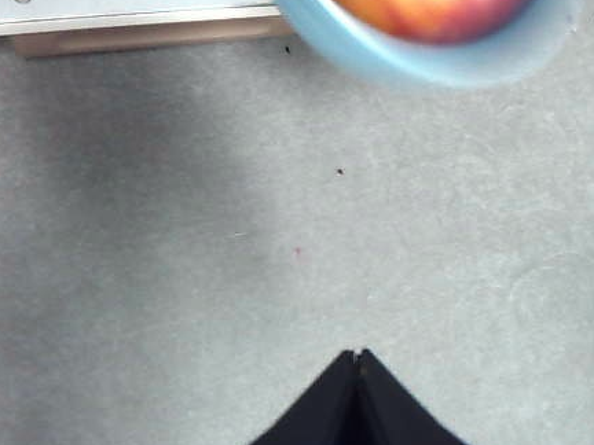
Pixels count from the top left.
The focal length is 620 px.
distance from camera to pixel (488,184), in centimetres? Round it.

35

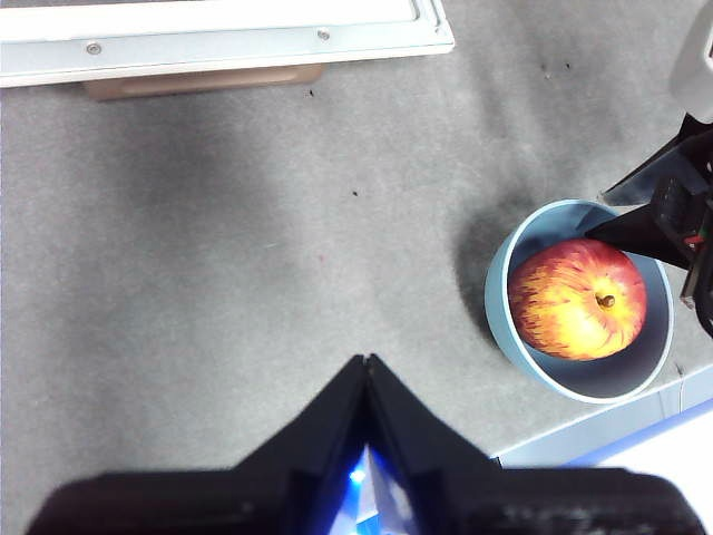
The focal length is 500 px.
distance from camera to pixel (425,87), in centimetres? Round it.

36

